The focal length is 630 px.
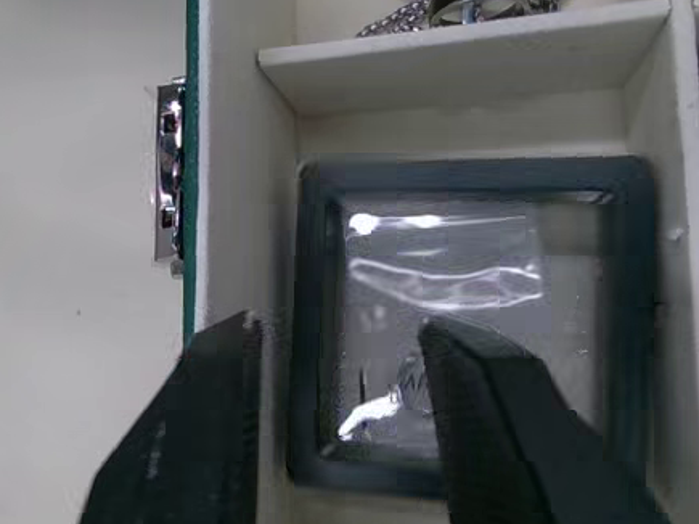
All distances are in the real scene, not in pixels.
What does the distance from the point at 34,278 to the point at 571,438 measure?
0.523 feet

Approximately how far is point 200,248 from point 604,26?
8.0cm

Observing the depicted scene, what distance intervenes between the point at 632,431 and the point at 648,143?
0.179ft

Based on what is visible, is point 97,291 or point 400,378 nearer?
point 400,378

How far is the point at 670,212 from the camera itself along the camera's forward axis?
0.113 metres

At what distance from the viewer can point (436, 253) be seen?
135 mm

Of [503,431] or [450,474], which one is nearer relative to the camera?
[503,431]

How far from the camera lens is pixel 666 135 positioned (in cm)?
11.6

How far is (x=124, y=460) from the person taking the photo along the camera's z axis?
64 millimetres

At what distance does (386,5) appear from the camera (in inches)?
6.22

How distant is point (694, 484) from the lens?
0.102 metres

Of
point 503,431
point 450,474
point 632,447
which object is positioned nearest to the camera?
point 503,431

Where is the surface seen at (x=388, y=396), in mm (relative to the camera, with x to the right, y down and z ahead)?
(8, 28, 131)

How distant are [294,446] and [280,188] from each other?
0.055 m

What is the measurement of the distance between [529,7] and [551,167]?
39 mm

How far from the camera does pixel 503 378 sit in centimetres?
7.5

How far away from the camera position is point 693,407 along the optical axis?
10.3 centimetres

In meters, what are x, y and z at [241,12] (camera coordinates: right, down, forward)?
(-0.021, -0.047, 0.119)

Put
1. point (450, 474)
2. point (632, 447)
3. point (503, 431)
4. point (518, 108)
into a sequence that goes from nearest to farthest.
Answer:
point (503, 431) → point (450, 474) → point (632, 447) → point (518, 108)

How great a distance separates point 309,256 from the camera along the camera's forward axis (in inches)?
5.28

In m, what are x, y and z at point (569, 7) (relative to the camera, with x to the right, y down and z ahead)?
(0.050, -0.058, 0.148)

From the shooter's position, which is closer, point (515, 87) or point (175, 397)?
point (175, 397)

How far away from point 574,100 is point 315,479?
99 mm
